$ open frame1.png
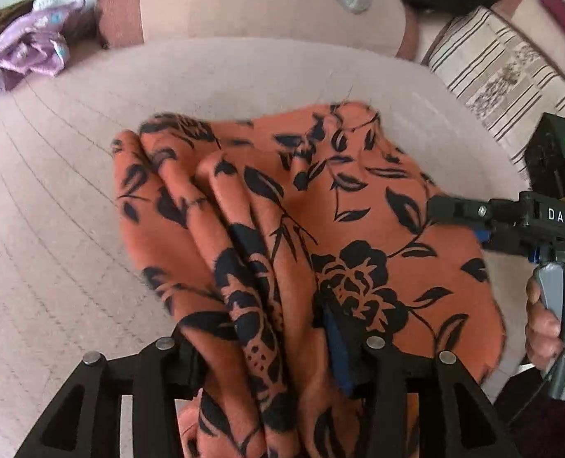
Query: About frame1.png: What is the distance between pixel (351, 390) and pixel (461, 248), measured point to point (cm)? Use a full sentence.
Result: From pixel (351, 390) to pixel (461, 248) it is 14.8 cm.
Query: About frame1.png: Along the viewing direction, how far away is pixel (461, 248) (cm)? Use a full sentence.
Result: Pixel (461, 248) appears at a camera distance of 15.6 cm.
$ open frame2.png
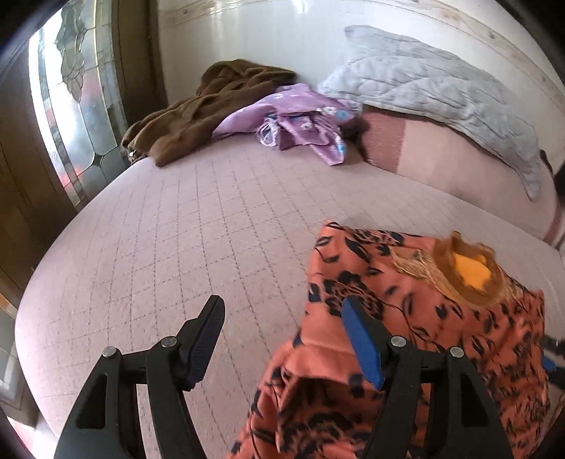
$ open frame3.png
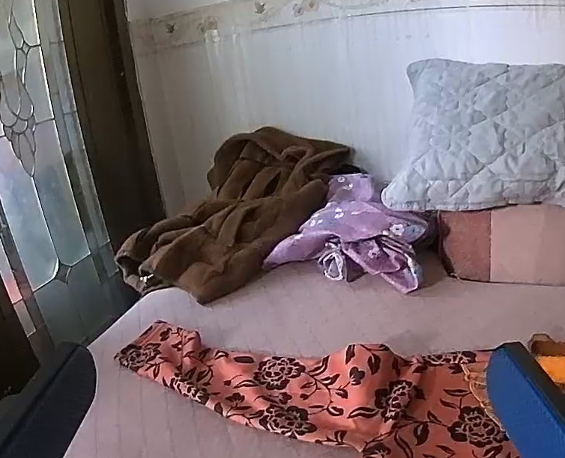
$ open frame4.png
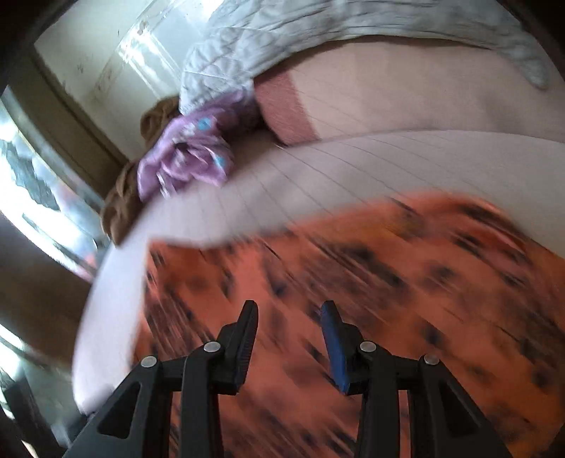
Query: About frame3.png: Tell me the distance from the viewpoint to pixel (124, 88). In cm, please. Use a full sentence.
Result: The camera is separated from pixel (124, 88) by 120.1 cm.
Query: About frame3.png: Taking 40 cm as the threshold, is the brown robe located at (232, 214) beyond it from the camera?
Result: Yes
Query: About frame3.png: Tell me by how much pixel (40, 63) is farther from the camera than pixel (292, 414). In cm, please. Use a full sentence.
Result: Along the optical axis, pixel (40, 63) is offset behind pixel (292, 414) by 40.3 cm.
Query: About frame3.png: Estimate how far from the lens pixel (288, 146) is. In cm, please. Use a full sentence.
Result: The z-distance from the camera to pixel (288, 146) is 114.3 cm.
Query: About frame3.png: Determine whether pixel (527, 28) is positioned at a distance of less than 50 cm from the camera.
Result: No
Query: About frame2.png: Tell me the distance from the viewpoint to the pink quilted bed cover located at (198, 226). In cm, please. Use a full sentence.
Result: The distance between the lens and the pink quilted bed cover located at (198, 226) is 28.3 cm.
